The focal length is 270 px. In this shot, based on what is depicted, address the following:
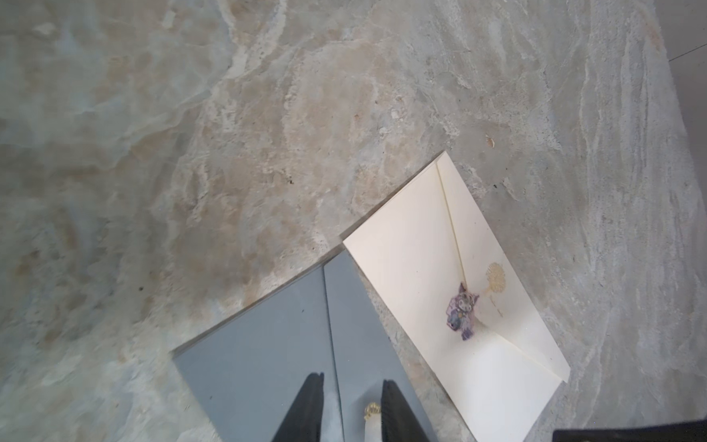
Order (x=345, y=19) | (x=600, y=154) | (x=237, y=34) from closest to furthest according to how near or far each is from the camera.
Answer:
1. (x=237, y=34)
2. (x=345, y=19)
3. (x=600, y=154)

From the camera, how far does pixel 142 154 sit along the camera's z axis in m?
0.14

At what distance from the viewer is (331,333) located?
0.558ft

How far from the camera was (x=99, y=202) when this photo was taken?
5.29 inches

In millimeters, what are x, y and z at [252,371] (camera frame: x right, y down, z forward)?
(-58, 82, 151)

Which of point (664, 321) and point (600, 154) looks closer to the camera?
point (600, 154)

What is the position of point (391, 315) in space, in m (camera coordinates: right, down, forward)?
(0.027, 0.063, 0.186)

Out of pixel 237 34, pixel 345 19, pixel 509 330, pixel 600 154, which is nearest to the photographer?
pixel 237 34

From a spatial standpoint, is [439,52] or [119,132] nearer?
[119,132]

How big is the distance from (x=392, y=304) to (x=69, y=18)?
232 mm

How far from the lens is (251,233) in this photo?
15.9 cm

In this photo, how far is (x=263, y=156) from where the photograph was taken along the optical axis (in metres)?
0.17

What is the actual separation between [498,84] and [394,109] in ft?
0.37

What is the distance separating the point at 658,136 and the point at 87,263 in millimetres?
556

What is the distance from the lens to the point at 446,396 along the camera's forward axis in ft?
0.65

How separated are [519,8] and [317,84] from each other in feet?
0.72

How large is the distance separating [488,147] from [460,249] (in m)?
0.09

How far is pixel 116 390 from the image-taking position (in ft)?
0.42

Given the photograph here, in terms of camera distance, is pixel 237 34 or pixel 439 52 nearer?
pixel 237 34

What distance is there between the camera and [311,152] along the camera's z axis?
0.578 feet

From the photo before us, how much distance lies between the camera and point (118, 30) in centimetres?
14.5

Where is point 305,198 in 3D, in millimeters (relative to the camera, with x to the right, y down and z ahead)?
(-31, -13, 173)
